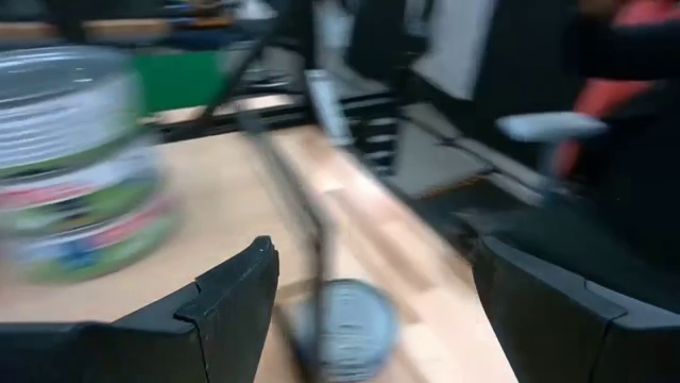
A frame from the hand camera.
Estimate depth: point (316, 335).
Its depth is about 24.4cm.

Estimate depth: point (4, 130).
Its depth is about 14.4cm.

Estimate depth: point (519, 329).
Its depth is about 8.3cm.

